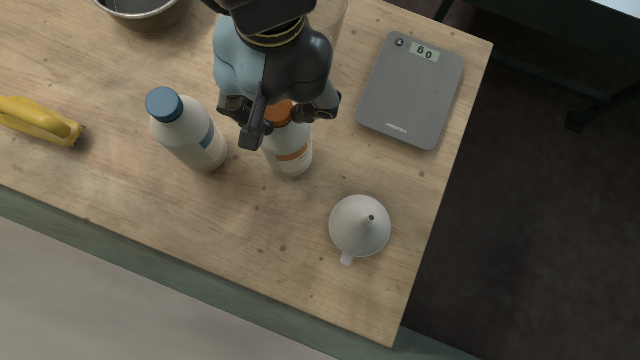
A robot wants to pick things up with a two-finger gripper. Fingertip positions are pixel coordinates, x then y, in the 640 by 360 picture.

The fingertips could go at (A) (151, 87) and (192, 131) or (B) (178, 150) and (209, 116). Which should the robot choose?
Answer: A

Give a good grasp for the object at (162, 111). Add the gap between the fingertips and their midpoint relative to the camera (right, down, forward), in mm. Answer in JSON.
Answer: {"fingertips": [[147, 121], [180, 90]], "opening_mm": 62, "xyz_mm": [-217, -104, 524]}

